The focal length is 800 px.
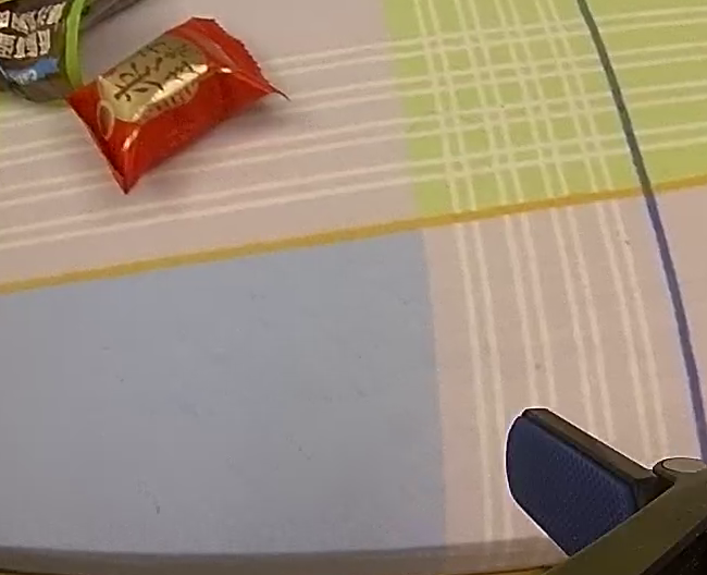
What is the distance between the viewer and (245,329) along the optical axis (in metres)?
0.235

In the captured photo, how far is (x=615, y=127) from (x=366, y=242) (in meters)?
0.092

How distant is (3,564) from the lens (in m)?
0.212

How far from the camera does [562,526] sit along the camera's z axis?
11.6cm

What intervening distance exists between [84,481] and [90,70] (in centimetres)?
15.6

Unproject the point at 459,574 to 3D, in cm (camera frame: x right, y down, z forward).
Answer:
(2.9, 7.5, 20.5)

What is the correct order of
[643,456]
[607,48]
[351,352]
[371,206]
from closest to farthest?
[643,456] → [351,352] → [371,206] → [607,48]

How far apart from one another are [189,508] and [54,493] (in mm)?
40

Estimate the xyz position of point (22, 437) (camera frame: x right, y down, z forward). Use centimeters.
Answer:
(-9.6, 4.5, 22.3)

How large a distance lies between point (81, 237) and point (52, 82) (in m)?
0.059

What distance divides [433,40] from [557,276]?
0.327 ft

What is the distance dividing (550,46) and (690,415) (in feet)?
0.449

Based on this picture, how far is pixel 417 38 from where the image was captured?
281 mm

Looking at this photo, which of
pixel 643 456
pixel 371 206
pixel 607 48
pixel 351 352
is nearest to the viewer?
pixel 643 456

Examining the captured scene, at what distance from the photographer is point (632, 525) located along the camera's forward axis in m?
0.081

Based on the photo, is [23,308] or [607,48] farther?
[607,48]

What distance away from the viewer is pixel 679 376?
0.217 meters

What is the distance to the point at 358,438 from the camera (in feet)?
0.715

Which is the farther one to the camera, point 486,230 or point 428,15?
point 428,15

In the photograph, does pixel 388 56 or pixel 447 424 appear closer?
pixel 447 424

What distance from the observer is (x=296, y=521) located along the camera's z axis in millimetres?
209

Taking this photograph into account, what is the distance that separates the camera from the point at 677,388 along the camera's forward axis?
0.216 m

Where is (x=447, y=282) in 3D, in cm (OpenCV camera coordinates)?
(2.7, -0.1, 23.7)
